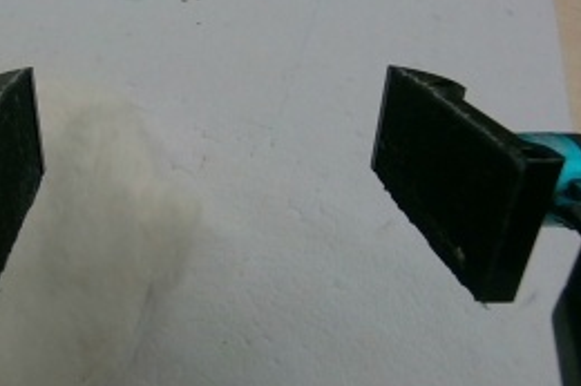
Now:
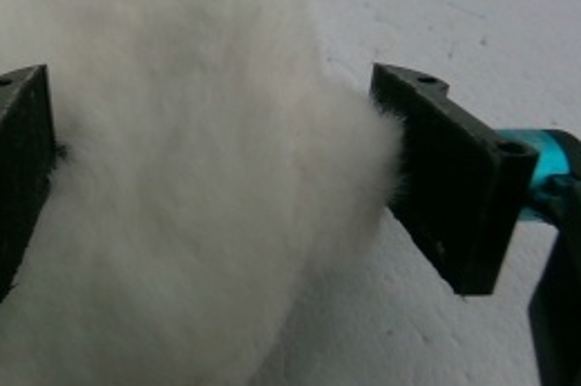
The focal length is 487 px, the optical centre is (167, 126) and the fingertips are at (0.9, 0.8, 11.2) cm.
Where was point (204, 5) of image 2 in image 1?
[80, 133]
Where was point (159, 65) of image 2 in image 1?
[52, 175]
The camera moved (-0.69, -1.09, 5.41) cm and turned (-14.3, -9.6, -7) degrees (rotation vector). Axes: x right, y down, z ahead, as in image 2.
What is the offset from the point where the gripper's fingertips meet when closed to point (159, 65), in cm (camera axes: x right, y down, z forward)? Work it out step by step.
In image 1: (52, 175)
Lens distortion: small, but there's too little parallax to triangulate reliably
Depth: about 10.7 cm
Right of the camera = (x - centre x) * depth / focal length = (159 - 167) * 10.7 / 487 = -0.2 cm
Down from the camera = (y - centre y) * depth / focal length = (65 - 126) * 10.7 / 487 = -1.3 cm
From the fingertips = (right, down, depth) - fingertips = (-0.2, -1.3, 10.7) - (0.9, 0.8, 11.2) = (-1.1, -2.1, -0.5) cm
Between the fingers? no
